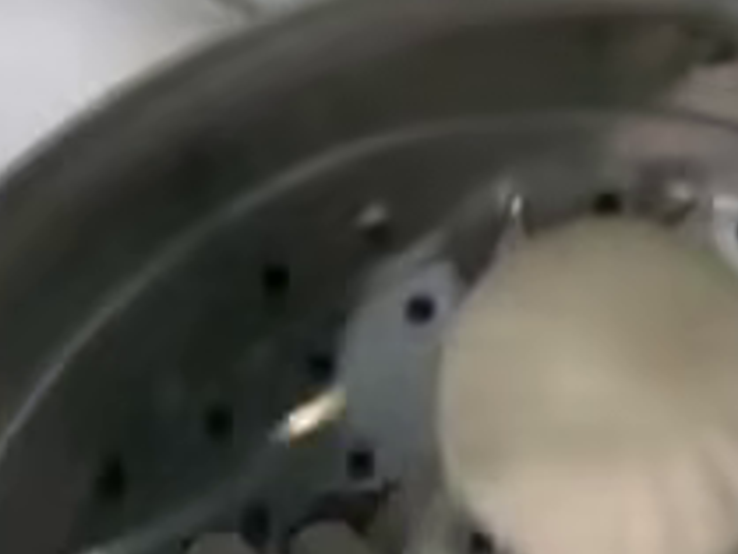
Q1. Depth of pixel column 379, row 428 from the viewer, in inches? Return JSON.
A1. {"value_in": 10.4}

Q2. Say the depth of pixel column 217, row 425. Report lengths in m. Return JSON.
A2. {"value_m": 0.266}

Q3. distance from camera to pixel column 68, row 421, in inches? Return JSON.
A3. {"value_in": 10.5}

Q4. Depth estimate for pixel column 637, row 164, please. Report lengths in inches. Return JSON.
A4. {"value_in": 10.6}

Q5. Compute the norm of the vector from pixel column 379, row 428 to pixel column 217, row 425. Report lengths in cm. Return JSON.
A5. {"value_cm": 3.5}

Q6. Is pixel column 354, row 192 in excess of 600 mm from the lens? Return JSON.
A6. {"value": false}

